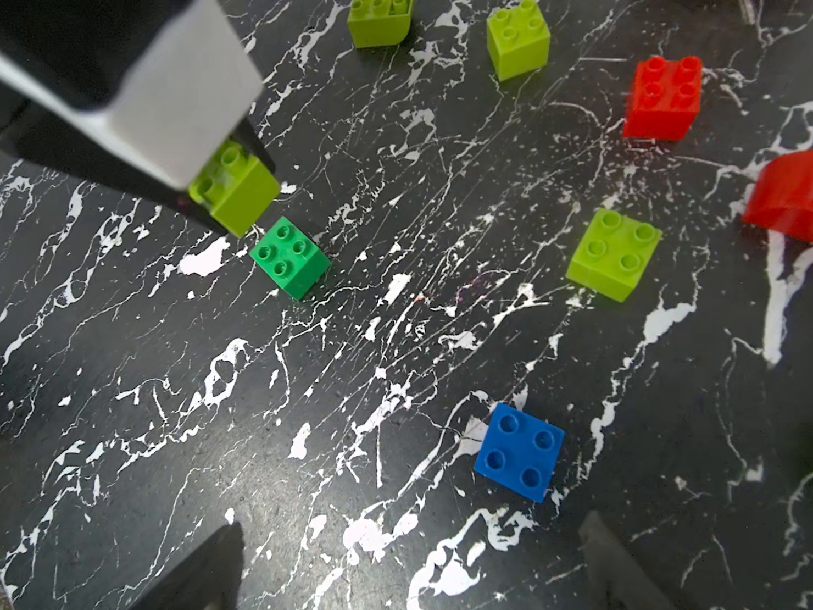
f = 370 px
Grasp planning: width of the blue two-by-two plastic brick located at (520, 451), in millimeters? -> It measures about 32 millimeters.
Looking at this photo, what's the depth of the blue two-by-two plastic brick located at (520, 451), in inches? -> Depth: 6.5 inches.
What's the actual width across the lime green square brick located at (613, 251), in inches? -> 1.3 inches wide.
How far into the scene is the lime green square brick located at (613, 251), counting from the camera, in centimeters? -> It's roughly 18.0 centimeters from the lens.
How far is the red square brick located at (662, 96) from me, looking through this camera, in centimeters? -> Depth: 19.8 centimeters.
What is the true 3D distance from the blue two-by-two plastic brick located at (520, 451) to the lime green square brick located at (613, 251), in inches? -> 4.0 inches or so.
